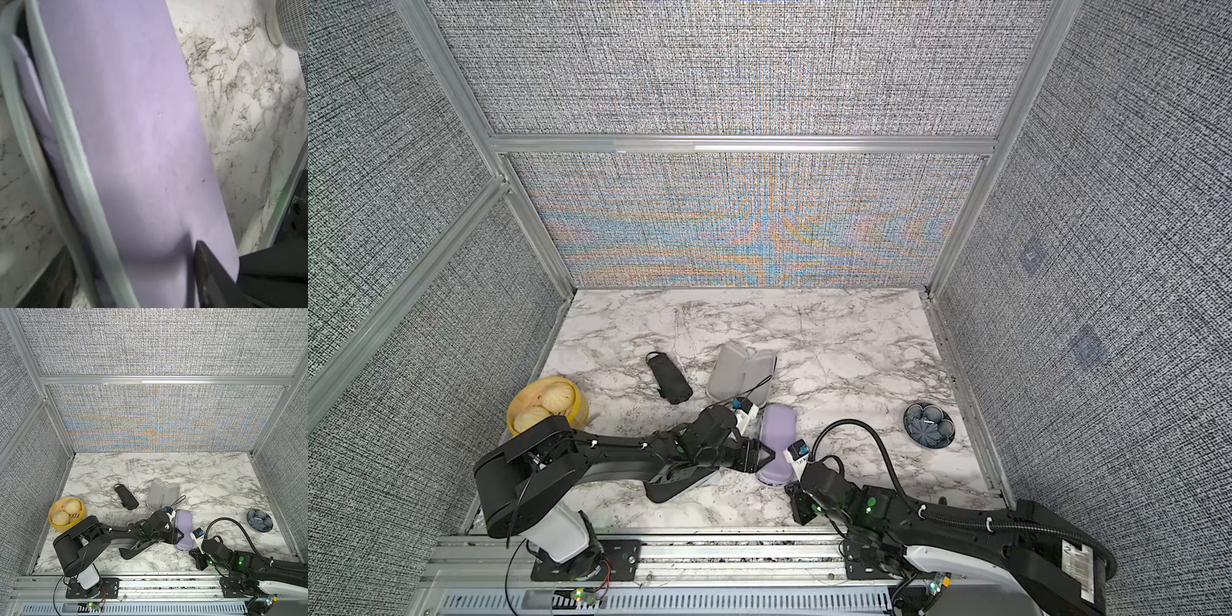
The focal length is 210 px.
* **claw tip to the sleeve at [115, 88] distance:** 69 mm.
